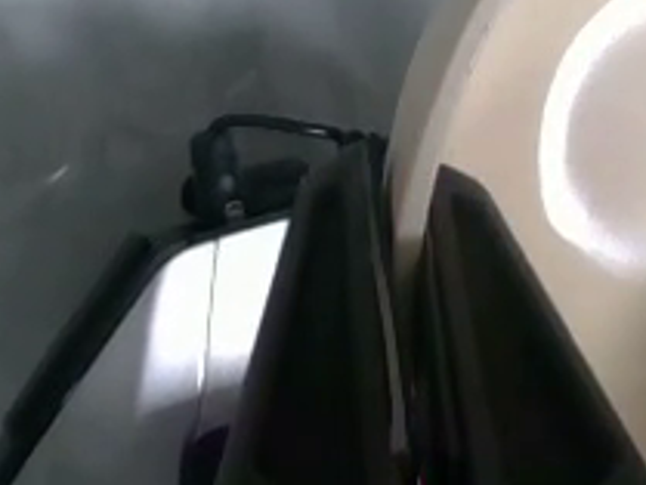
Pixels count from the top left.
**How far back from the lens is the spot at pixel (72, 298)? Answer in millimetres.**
approximately 693 millimetres

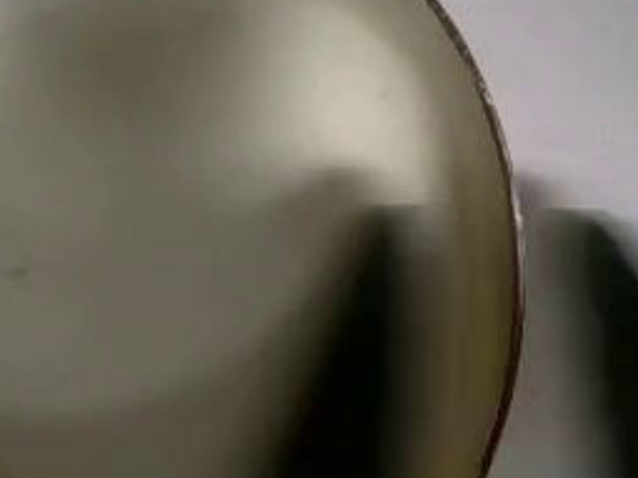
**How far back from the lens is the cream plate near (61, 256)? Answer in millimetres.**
approximately 156 millimetres

